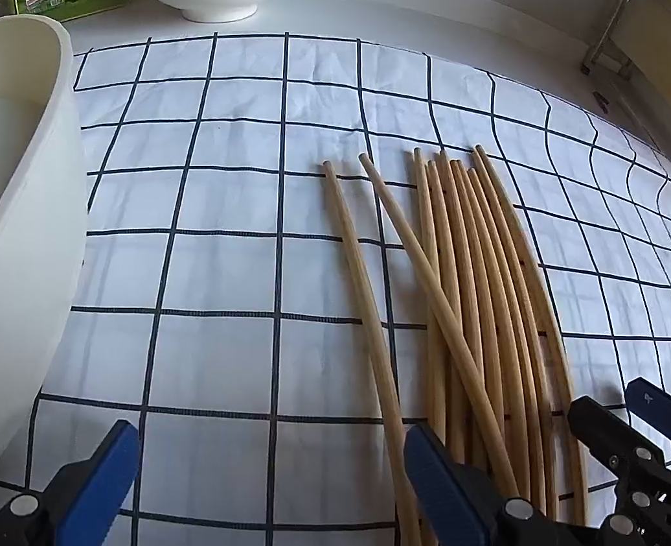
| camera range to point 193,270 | 16 cm |
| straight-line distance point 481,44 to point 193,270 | 38 cm |
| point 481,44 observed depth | 35 cm |
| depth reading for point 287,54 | 23 cm |
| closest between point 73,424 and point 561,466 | Point 73,424 |
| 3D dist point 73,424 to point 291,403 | 8 cm |
